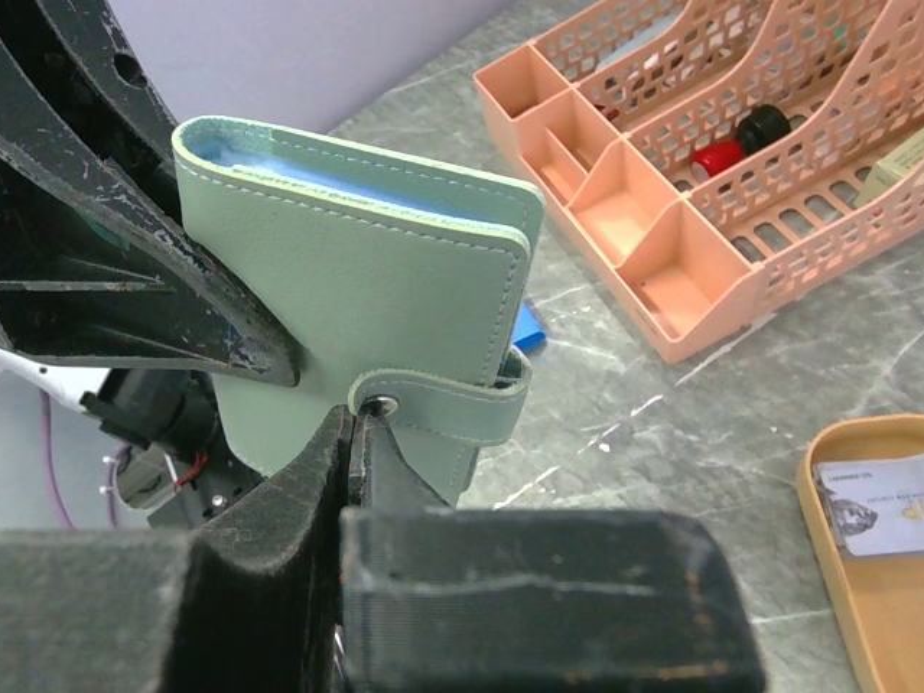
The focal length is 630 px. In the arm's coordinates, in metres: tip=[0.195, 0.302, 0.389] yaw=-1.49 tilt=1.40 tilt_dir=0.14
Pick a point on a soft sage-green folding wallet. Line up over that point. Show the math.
Soft sage-green folding wallet: at (378, 238)
Where the gripper would land: (543, 609)
Error right in the picture: about 0.020 m (as if seen from straight overhead; perspective puts the point's pixel left of the landing spot)
Error up in the picture: about 0.016 m
Picture right, in the arm's axes = (cos(yaw), sin(yaw)) = (cos(-1.49), sin(-1.49)) = (0.081, -0.997)
Picture up, in the arm's axes = (-sin(yaw), cos(yaw)) = (0.997, 0.081)
Move = error right * picture right + error up * picture up = 0.020 * (0.081, -0.997) + 0.016 * (0.997, 0.081) = (0.018, -0.019) m
Target = tip + move = (0.195, 0.302) + (0.018, -0.019) = (0.213, 0.283) m
Length of the move = sqrt(0.018^2 + (-0.019)^2) = 0.026 m
Lined up to begin with (within 0.02 m)? 0.026 >= 0.02, so no
